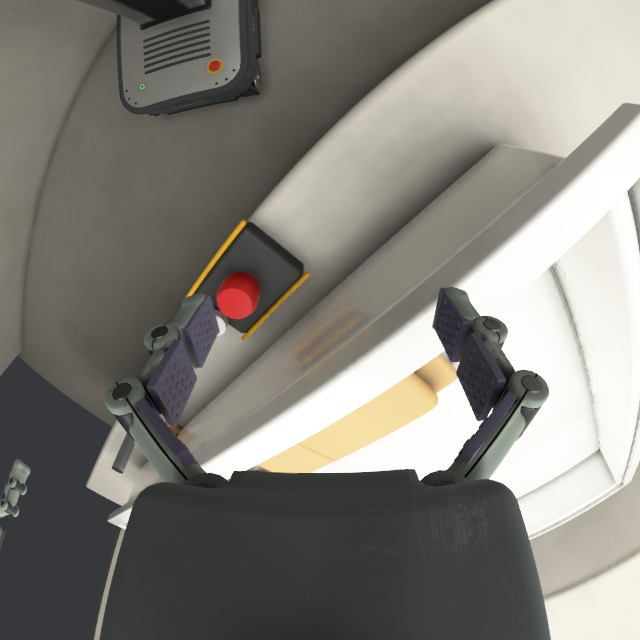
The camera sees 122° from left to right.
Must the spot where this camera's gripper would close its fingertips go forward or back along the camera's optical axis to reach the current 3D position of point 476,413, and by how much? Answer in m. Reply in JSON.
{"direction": "back", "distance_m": 0.045}

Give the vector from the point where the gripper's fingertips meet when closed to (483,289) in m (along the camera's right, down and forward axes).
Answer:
(0.096, -0.013, 0.023)

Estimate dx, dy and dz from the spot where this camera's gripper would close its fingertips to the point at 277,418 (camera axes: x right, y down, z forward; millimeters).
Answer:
(-37, 86, 97)

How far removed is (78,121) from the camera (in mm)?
771

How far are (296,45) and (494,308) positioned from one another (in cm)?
106.1

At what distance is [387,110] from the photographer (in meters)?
0.285

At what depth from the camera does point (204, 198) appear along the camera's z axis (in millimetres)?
1020

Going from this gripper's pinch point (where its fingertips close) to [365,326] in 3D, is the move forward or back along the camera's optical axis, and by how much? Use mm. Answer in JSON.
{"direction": "forward", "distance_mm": 157}

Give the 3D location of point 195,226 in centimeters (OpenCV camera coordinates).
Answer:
(-49.3, -37.0, 108.4)

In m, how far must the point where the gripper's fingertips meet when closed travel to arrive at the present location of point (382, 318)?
0.077

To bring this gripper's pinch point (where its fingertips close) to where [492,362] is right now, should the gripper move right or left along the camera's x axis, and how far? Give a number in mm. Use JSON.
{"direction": "right", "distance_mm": 56}

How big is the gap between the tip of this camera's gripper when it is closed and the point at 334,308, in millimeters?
237

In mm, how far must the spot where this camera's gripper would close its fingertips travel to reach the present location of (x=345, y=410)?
117

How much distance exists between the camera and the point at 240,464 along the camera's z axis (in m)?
0.286

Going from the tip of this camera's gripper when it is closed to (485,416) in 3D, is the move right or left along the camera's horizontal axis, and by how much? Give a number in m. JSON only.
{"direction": "right", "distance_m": 0.057}

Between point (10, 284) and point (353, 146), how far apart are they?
195.4cm

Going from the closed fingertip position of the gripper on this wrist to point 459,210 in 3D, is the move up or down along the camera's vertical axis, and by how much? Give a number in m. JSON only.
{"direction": "up", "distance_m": 0.110}

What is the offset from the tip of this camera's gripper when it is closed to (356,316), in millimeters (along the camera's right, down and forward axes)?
(37, 2, 181)

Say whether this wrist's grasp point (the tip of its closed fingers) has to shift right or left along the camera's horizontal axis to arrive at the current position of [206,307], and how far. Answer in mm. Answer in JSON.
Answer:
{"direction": "left", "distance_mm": 53}

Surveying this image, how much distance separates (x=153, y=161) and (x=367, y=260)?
1027mm
